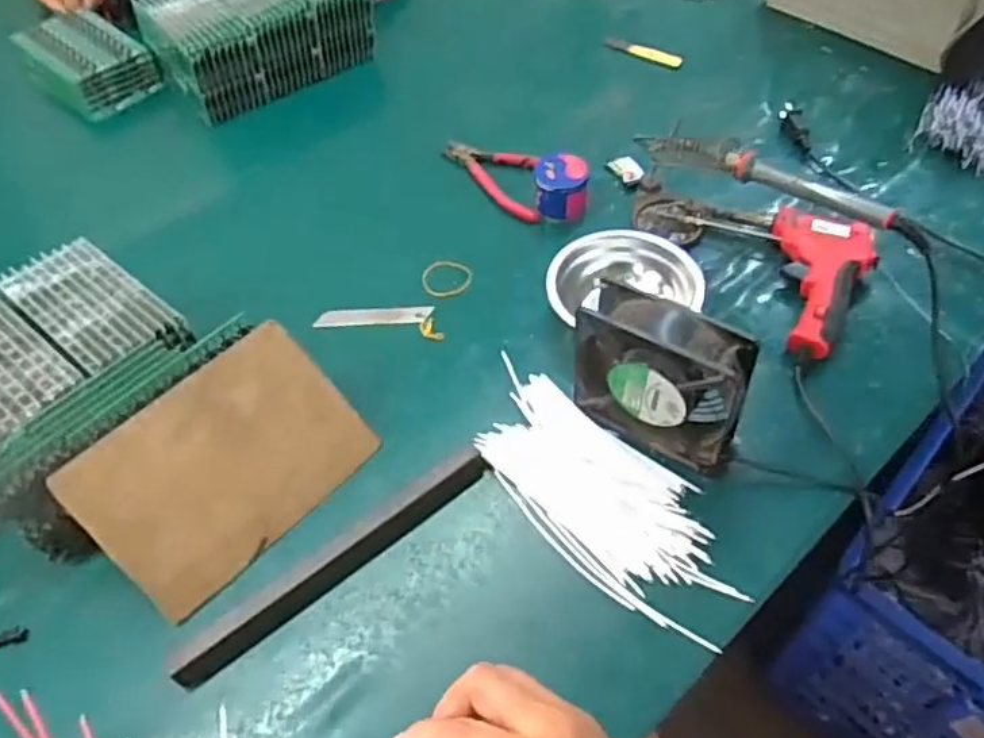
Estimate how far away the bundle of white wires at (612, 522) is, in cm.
56.2
